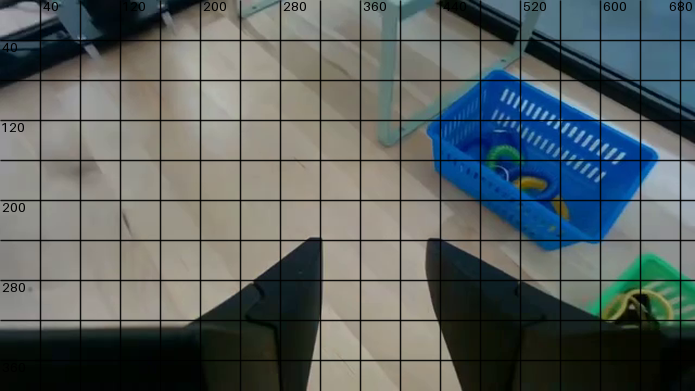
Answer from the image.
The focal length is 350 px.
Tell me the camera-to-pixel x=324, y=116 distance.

39.4 cm

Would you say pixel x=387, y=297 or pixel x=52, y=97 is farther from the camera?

pixel x=52, y=97

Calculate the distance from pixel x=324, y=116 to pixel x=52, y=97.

33.7 cm

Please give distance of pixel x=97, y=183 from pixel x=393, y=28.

32.4 cm

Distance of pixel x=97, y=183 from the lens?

35.7 cm

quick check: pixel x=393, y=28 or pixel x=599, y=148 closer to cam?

pixel x=393, y=28

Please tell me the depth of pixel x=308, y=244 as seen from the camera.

9.7 cm

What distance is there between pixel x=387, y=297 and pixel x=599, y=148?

22.8 cm

